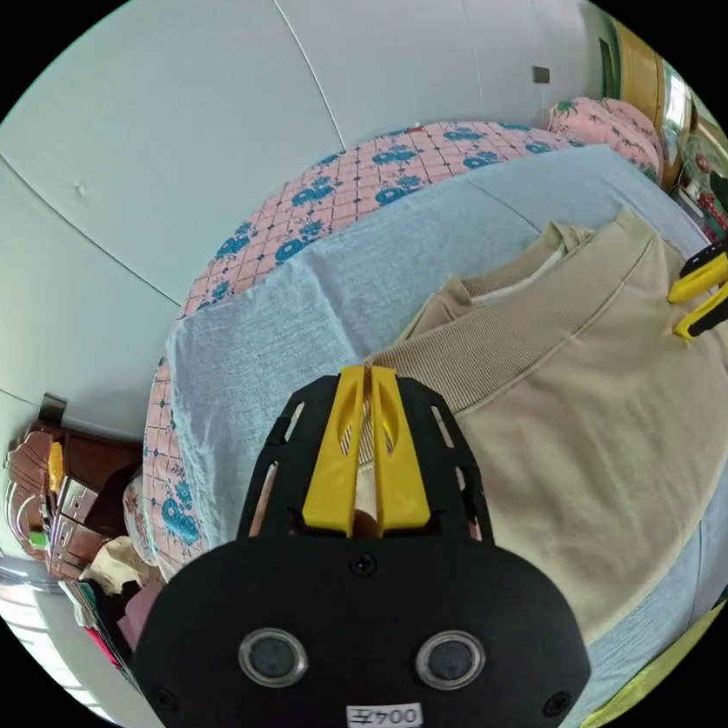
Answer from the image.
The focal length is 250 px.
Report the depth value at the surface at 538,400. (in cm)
Approximately 18.4 centimetres.
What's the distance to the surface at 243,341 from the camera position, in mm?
Approximately 332 millimetres.
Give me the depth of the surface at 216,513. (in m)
Approximately 0.234 metres.
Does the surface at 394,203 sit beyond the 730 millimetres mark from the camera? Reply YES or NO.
NO.
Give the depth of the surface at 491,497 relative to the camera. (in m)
Approximately 0.167 metres.
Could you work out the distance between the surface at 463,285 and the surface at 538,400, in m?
Approximately 0.142 metres.
